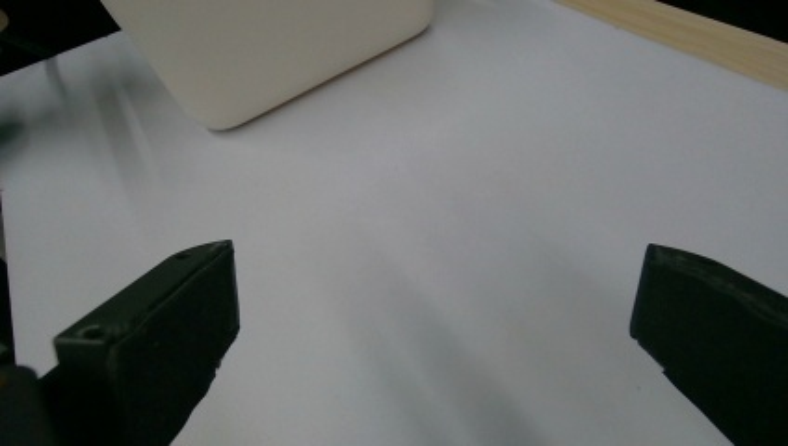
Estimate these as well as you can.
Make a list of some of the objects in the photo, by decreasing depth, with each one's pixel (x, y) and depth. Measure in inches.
- light wooden strip: [761, 58], 12.8 in
- white plastic box: [227, 64], 11.5 in

